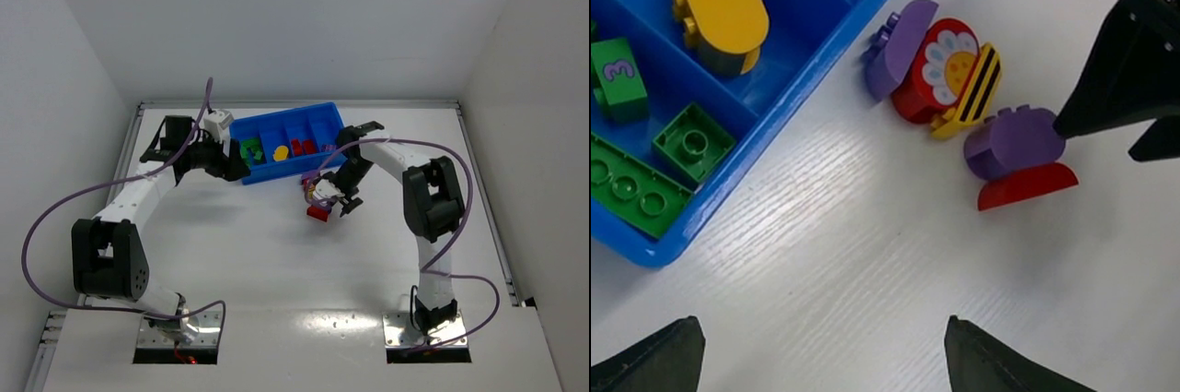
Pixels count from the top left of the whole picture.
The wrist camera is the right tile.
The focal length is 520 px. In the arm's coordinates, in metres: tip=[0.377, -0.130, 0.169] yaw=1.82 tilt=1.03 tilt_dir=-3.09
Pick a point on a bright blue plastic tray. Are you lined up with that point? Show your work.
Bright blue plastic tray: pixel (669, 246)
Spot straight below the gripper: (745, 331)
Gap right in the picture ≈ -0.044 m
Gap up in the picture ≈ 0.035 m
Picture right, in the arm's axes = (cos(yaw), sin(yaw)) = (cos(1.82), sin(1.82)) = (-0.247, 0.969)
Picture up, in the arm's axes = (-sin(yaw), cos(yaw)) = (-0.969, -0.247)
Move = gap right × picture right + gap up × picture up = -0.044 × (-0.247, 0.969) + 0.035 × (-0.969, -0.247) = (-0.023, -0.051) m
Goal = tip + move = (0.377, -0.130) + (-0.023, -0.051) = (0.354, -0.181) m
Distance to move = √((-0.023)² + (-0.051)²) = 0.056 m
Lined up (within 0.02 m)? 0.056 ≥ 0.02, so no
